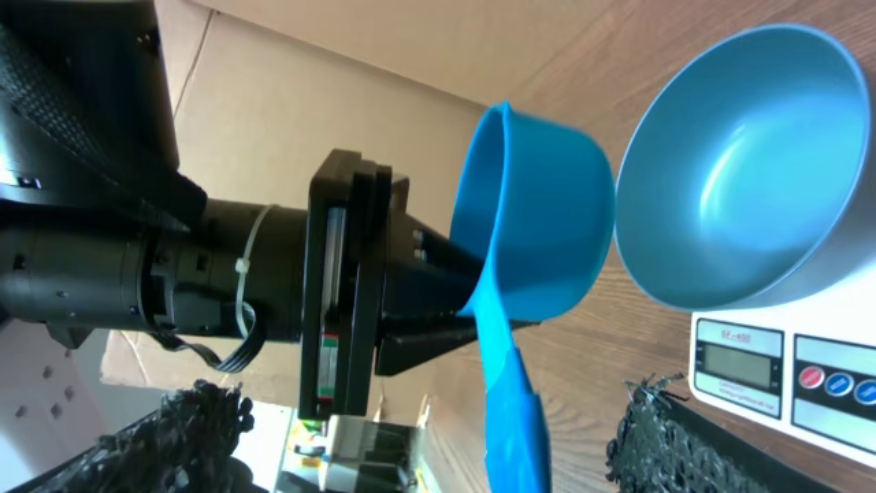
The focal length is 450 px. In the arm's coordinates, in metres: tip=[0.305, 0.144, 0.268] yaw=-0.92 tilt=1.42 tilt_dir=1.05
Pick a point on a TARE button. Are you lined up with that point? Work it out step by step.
TARE button: pixel (841, 382)
Spot straight below the gripper: (502, 418)
Gap right in the picture ≈ -0.049 m (measured in the arm's xy plane; from this camera angle, the point appears right of the landing spot)
Gap up in the picture ≈ 0.068 m
Picture right, in the arm's axes = (cos(yaw), sin(yaw)) = (cos(-0.92), sin(-0.92)) = (0.606, -0.796)
Picture up, in the arm's axes = (-sin(yaw), cos(yaw)) = (0.796, 0.606)
Move = gap right × picture right + gap up × picture up = -0.049 × (0.606, -0.796) + 0.068 × (0.796, 0.606) = (0.024, 0.080) m
Goal = tip + move = (0.305, 0.144) + (0.024, 0.080) = (0.329, 0.224) m
Length of the move = √(0.024² + 0.080²) = 0.084 m
Lined up (within 0.02 m)? 0.084 ≥ 0.02, so no
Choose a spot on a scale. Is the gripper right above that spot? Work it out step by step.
Scale: pixel (783, 358)
Spot straight below the gripper: (502, 418)
Gap right in the picture ≈ -0.068 m (measured in the arm's xy plane; from this camera angle, the point appears right of the landing spot)
Gap up in the picture ≈ 0.092 m
Picture right, in the arm's axes = (cos(yaw), sin(yaw)) = (cos(-0.92), sin(-0.92)) = (0.606, -0.796)
Picture up, in the arm's axes = (-sin(yaw), cos(yaw)) = (0.796, 0.606)
Move = gap right × picture right + gap up × picture up = -0.068 × (0.606, -0.796) + 0.092 × (0.796, 0.606) = (0.032, 0.110) m
Goal = tip + move = (0.305, 0.144) + (0.032, 0.110) = (0.337, 0.254) m
Length of the move = √(0.032² + 0.110²) = 0.115 m
Lined up (within 0.02 m)? 0.115 ≥ 0.02, so no
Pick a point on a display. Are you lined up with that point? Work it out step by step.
Display: pixel (741, 364)
Spot straight below the gripper: (502, 418)
Gap right in the picture ≈ -0.096 m (measured in the arm's xy plane; from this camera angle, the point appears right of the landing spot)
Gap up in the picture ≈ 0.101 m
Picture right, in the arm's axes = (cos(yaw), sin(yaw)) = (cos(-0.92), sin(-0.92)) = (0.606, -0.796)
Picture up, in the arm's axes = (-sin(yaw), cos(yaw)) = (0.796, 0.606)
Move = gap right × picture right + gap up × picture up = -0.096 × (0.606, -0.796) + 0.101 × (0.796, 0.606) = (0.022, 0.138) m
Goal = tip + move = (0.305, 0.144) + (0.022, 0.138) = (0.327, 0.282) m
Length of the move = √(0.022² + 0.138²) = 0.140 m
Lined up (within 0.02 m)? 0.140 ≥ 0.02, so no
